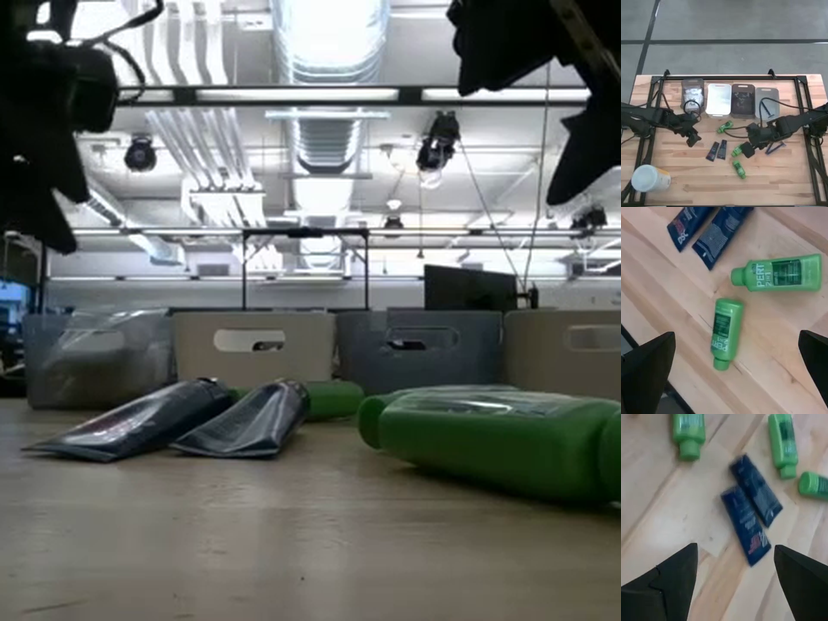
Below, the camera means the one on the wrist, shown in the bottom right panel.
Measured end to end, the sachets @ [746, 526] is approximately 10.3 centimetres.
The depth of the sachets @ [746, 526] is 23.1 centimetres.
